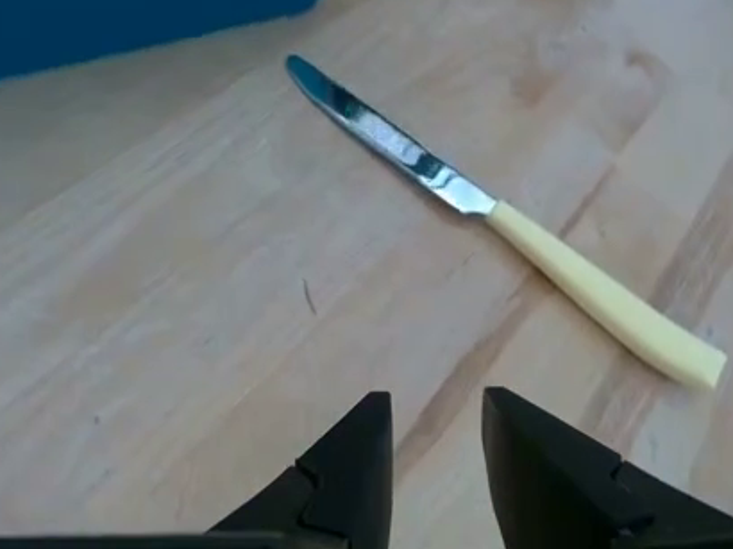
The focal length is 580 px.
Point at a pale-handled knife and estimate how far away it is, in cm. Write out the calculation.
Pixel: (665, 346)
Opposite edges: (298, 87), (717, 380)
Apparent size = sqrt((717 - 298)^2 + (380 - 87)^2) = 511 px
Real size: about 20.2 cm
Distance from the camera = focal length * real size / apparent size = 580 * 20.2 / 511 = 22.9 cm
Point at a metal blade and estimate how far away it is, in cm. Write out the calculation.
Pixel: (331, 97)
Opposite edges: (286, 66), (488, 214)
Apparent size = sqrt((488 - 286)^2 + (214 - 66)^2) = 250 px
Real size: about 10.4 cm
Distance from the camera = focal length * real size / apparent size = 580 * 10.4 / 250 = 24.1 cm
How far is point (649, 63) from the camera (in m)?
0.317
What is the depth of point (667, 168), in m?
0.285
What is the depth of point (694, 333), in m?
0.246
